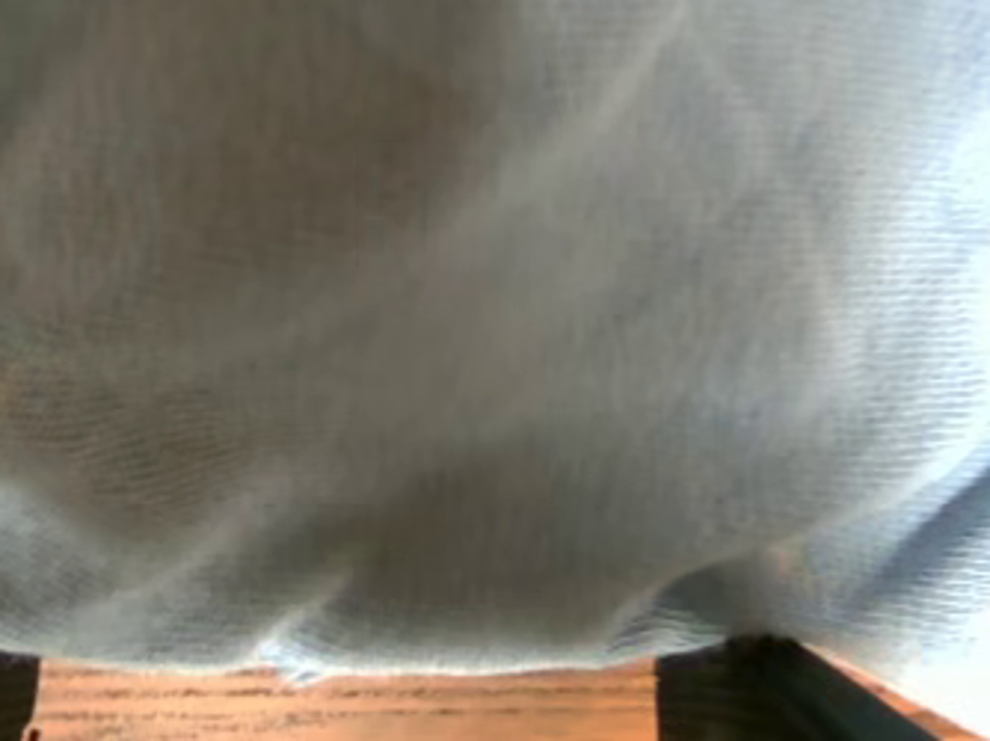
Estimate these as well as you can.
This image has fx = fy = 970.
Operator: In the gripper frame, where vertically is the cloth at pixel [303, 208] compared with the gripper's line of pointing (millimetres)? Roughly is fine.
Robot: About 47 millimeters up.
